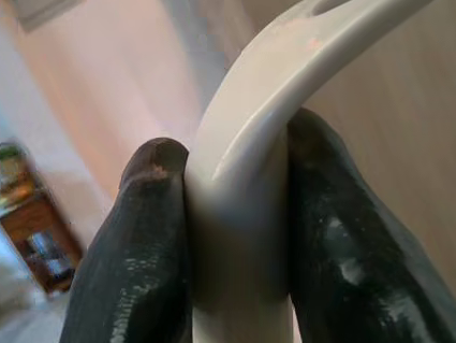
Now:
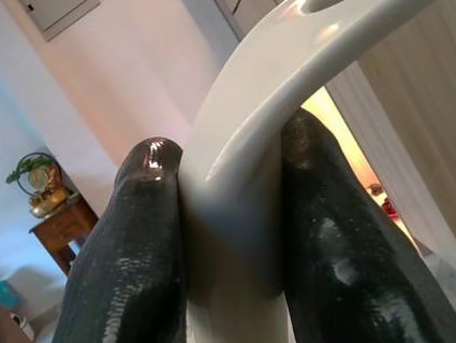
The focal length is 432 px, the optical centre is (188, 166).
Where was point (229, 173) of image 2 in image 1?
moved
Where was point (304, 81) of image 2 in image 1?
on the gripper
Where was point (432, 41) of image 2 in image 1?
[366, 100]
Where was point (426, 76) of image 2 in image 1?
[358, 133]
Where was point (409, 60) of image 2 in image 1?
[342, 116]
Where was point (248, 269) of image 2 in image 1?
on the gripper
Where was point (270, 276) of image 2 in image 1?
on the gripper
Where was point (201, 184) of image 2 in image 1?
moved
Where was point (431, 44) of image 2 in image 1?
[365, 103]
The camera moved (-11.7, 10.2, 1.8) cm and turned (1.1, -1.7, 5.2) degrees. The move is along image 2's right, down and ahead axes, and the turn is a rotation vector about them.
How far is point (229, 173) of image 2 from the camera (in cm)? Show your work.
In image 1: it moved, so can't triangulate
Depth ≈ 6.7 cm
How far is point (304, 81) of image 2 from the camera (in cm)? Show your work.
In image 1: it moves with the camera, so can't triangulate
Depth ≈ 6.1 cm
